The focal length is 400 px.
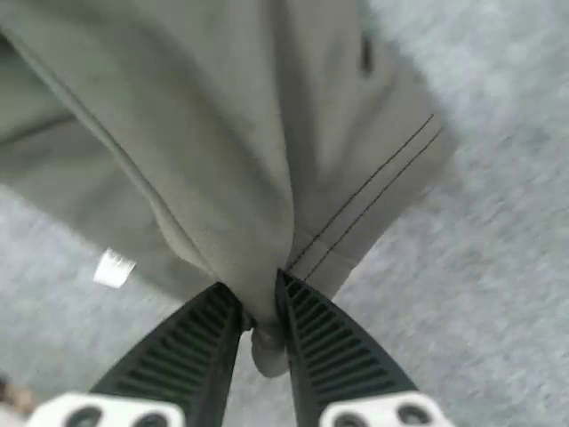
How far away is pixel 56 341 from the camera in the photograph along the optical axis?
22.9 centimetres

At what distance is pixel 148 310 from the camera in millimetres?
226

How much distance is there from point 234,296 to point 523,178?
162 millimetres

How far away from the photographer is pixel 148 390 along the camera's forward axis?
0.079 m

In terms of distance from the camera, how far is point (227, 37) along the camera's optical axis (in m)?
0.152

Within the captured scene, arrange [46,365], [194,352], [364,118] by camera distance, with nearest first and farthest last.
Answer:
1. [194,352]
2. [364,118]
3. [46,365]

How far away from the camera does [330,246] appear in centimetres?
19.4

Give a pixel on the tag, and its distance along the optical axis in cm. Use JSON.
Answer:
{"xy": [113, 268], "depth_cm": 21.5}

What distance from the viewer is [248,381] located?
0.816ft

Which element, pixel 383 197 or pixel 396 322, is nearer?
pixel 383 197

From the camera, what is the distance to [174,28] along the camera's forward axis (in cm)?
14.8

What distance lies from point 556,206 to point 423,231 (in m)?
0.070

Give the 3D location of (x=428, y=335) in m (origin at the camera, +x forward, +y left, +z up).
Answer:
(0.240, -0.081, -0.072)

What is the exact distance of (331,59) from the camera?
6.54 inches

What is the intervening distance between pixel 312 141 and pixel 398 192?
49 mm

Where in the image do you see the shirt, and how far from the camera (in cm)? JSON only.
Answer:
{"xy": [222, 133], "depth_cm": 15.2}

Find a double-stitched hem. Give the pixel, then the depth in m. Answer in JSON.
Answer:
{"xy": [379, 191], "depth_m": 0.188}

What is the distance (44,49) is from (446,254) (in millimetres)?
202

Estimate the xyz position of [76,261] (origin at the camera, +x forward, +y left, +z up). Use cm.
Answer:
(21.2, 11.4, -2.5)

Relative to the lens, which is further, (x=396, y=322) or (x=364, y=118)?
(x=396, y=322)
